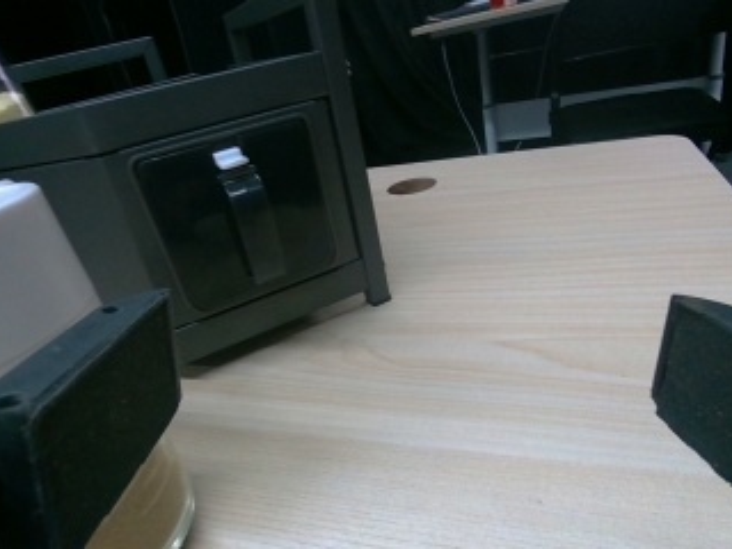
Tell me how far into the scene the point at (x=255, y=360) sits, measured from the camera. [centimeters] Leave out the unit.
28.2
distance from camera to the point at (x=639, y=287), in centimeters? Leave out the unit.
27.7
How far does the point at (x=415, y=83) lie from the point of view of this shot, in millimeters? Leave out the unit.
2248
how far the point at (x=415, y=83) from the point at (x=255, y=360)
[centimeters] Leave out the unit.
218.6
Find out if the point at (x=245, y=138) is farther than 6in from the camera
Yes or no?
Yes.
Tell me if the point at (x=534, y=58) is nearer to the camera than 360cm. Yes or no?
Yes.
